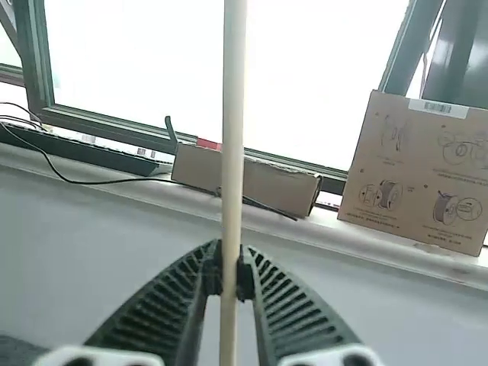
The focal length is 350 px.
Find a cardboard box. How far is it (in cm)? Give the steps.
Pixel: (417, 183)
Endpoints: (408, 237), (444, 103)
Size in pixels = √((444 − 408)² + (237 − 103)²) = 139 px
Actual size ≈ 17.1 cm
Depth = focal length × actual size / size in pixels = 350 × 17.1 / 139 = 43.1 cm
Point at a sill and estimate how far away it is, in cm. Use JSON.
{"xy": [322, 232], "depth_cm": 40.1}
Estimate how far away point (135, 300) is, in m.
0.094
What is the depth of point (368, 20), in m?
0.586
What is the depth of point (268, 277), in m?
0.108
